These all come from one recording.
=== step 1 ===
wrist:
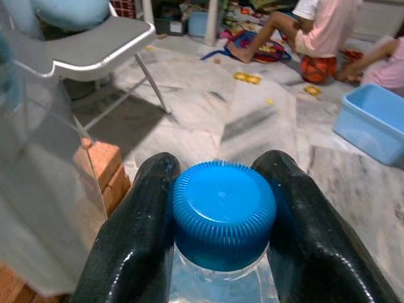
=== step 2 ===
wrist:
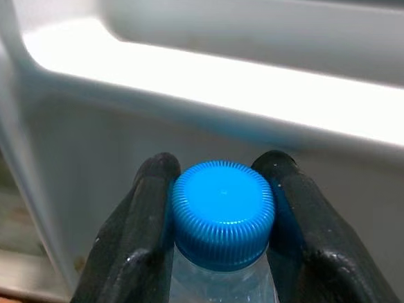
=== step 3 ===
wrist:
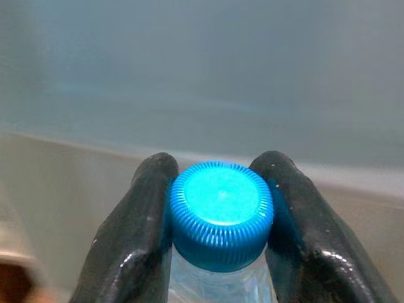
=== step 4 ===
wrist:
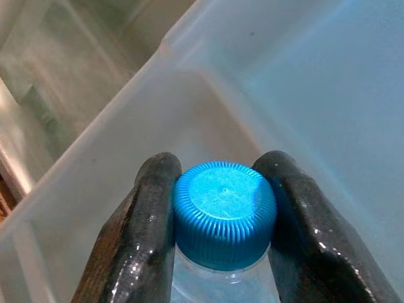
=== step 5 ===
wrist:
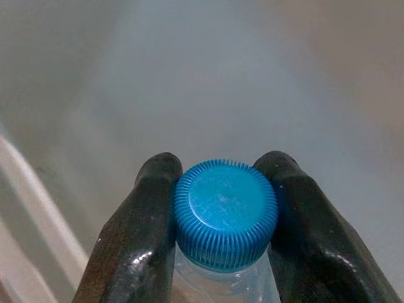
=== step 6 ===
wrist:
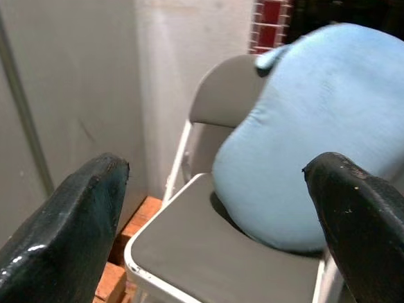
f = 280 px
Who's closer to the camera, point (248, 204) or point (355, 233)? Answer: point (355, 233)
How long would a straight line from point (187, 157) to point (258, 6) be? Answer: 42.5 cm
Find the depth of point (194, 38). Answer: 77.9 cm
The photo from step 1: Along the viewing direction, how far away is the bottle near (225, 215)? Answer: 6.8 cm
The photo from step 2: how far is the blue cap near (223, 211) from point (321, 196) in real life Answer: 2.5 cm
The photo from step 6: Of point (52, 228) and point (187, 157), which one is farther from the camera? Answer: point (187, 157)
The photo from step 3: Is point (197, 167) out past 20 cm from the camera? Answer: no
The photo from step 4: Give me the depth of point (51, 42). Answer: 50.6 cm
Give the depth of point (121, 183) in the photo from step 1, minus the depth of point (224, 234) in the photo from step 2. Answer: 83.4 cm
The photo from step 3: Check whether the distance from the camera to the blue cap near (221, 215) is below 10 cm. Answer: yes
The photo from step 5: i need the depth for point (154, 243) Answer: 6.0 cm
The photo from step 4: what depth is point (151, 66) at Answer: 18.4 cm
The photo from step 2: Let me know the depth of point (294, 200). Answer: 6.9 cm
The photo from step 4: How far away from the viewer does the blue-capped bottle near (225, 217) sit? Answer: 7.2 cm
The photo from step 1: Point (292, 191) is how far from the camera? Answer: 6.9 cm
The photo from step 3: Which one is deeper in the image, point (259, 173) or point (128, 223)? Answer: point (259, 173)
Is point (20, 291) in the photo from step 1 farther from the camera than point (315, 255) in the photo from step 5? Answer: yes
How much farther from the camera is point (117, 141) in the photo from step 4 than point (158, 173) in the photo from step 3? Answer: 13.3 cm
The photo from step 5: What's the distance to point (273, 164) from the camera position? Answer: 8.8 cm
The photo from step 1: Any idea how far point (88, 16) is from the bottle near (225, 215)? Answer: 104.2 cm
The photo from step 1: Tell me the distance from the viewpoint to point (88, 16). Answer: 91.6 cm
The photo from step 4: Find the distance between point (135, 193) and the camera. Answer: 7.2 cm
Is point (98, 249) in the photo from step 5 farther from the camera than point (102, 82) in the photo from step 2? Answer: no
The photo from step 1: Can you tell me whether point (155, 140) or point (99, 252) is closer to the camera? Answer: point (99, 252)
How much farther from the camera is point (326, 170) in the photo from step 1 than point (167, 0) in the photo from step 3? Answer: 92.9 cm
